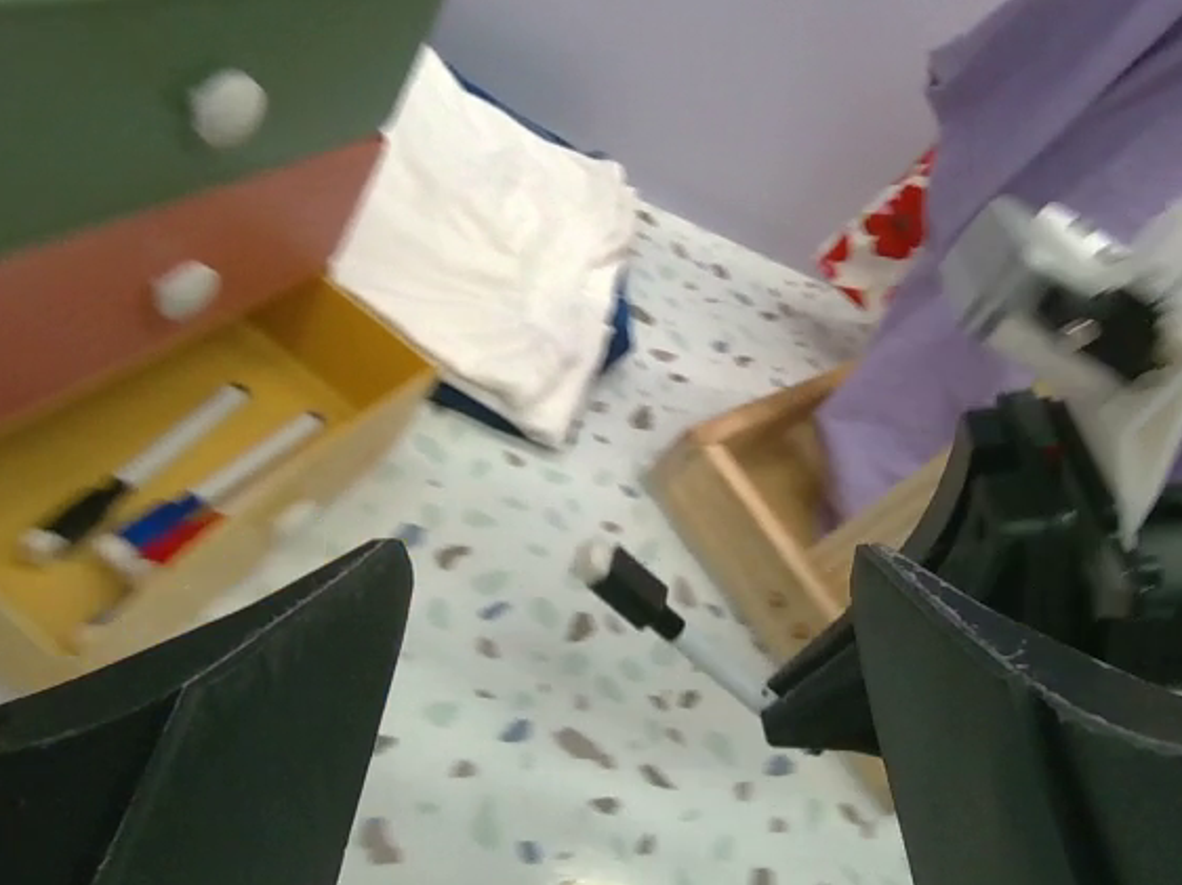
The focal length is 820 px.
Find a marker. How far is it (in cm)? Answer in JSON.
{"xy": [83, 513], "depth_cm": 29.9}
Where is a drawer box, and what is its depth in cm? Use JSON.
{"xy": [312, 352], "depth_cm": 39.5}
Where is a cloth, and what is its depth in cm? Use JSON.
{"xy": [1153, 72], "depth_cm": 39.0}
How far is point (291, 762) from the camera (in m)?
0.101
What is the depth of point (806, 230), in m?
0.770
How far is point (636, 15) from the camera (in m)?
0.611
